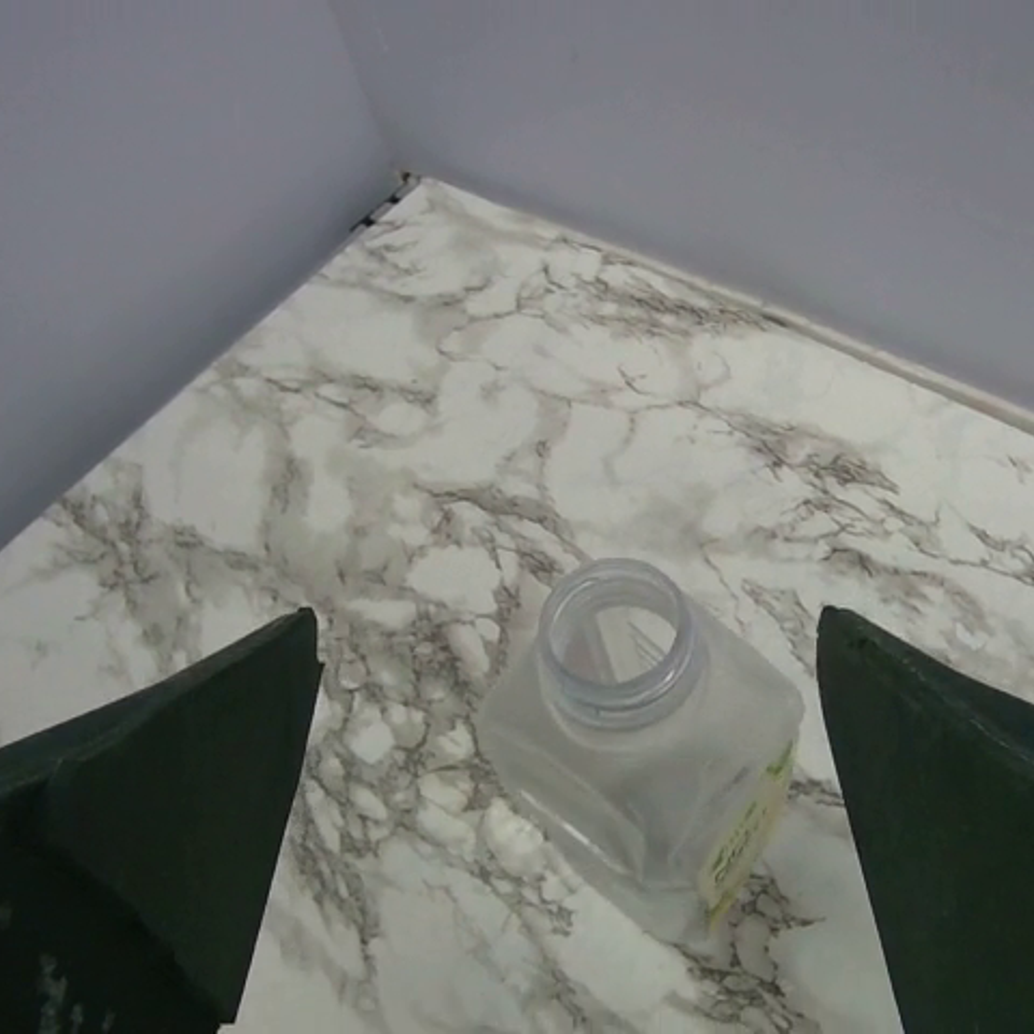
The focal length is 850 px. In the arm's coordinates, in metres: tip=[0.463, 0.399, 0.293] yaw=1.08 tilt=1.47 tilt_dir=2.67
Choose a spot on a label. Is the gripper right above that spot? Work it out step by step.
Label: pixel (742, 845)
Where the gripper would land: (617, 771)
Gap right in the picture ≈ 0.031 m
Gap up in the picture ≈ -0.004 m
Picture right, in the arm's axes = (cos(yaw), sin(yaw)) = (cos(1.08), sin(1.08)) = (0.471, 0.882)
Picture up, in the arm's axes = (-sin(yaw), cos(yaw)) = (-0.882, 0.471)
Move = gap right × picture right + gap up × picture up = 0.031 × (0.471, 0.882) + (-0.004) × (-0.882, 0.471) = (0.018, 0.025) m
Goal = tip + move = (0.463, 0.399) + (0.018, 0.025) = (0.481, 0.424) m
Distance to move = √(0.018² + 0.025²) = 0.031 m
Lined up (within 0.02 m)? 0.031 ≥ 0.02, so no
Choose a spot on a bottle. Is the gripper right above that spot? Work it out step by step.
Bottle: pixel (640, 733)
Where the gripper would land: (617, 771)
Gap right in the picture ≈ 0.007 m
Gap up in the picture ≈ 0.006 m
Picture right, in the arm's axes = (cos(yaw), sin(yaw)) = (cos(1.08), sin(1.08)) = (0.471, 0.882)
Picture up, in the arm's axes = (-sin(yaw), cos(yaw)) = (-0.882, 0.471)
Move = gap right × picture right + gap up × picture up = 0.007 × (0.471, 0.882) + 0.006 × (-0.882, 0.471) = (-0.002, 0.009) m
Goal = tip + move = (0.463, 0.399) + (-0.002, 0.009) = (0.461, 0.408) m
Distance to move = √((-0.002)² + 0.009²) = 0.009 m
Lined up (within 0.02 m)? 0.009 < 0.02, so yes
